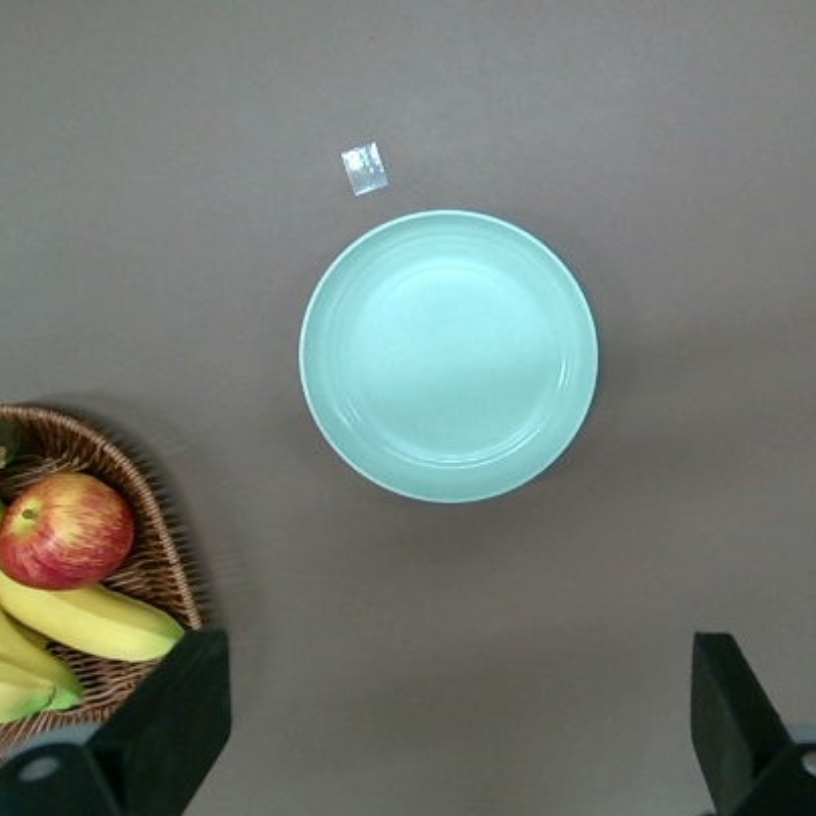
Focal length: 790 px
(1) To separate the apple near (65, 534) from the gripper, is it good advice to move the apple near (65, 534) toward the camera image's left?
Solution: yes
(2) If the apple near (65, 534) were slid right in the camera's view with the gripper held still, would the two get closer?
Solution: yes
